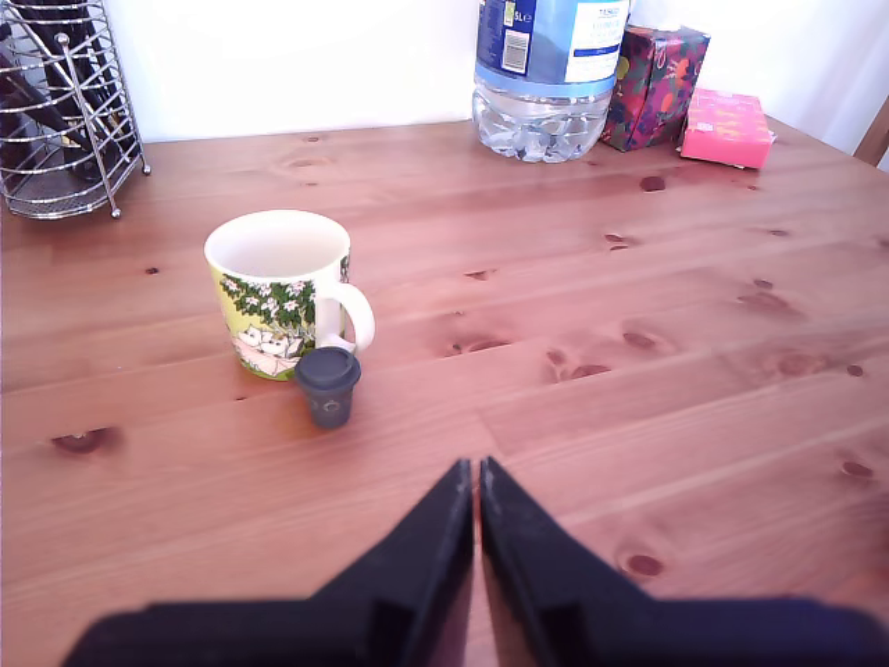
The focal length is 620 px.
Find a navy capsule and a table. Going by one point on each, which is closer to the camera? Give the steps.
Navy capsule: pixel (331, 385), depth ≈ 31.1 cm
Table: pixel (666, 403), depth ≈ 37.6 cm
Compare the depths: 31.1 < 37.6
Answer: navy capsule
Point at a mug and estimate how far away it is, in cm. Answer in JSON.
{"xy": [278, 292], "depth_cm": 31.7}
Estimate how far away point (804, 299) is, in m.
0.466
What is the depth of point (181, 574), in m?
0.276
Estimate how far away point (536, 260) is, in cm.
47.6
